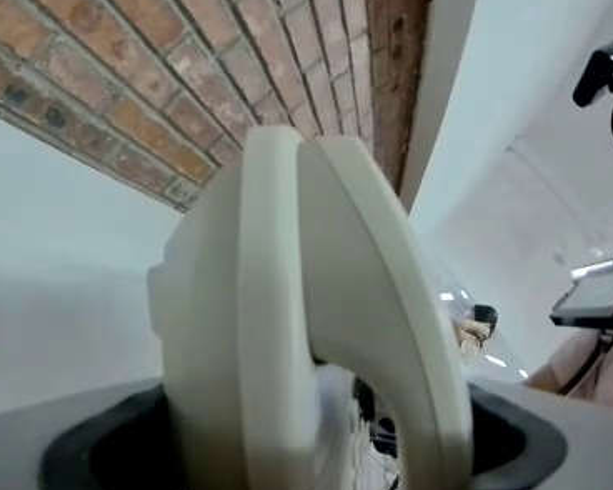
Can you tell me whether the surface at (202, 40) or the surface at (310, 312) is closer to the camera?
surface at (310, 312)

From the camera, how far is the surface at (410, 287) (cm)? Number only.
5.9

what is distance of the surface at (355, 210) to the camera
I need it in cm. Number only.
6.6

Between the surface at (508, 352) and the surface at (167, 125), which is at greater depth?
surface at (508, 352)

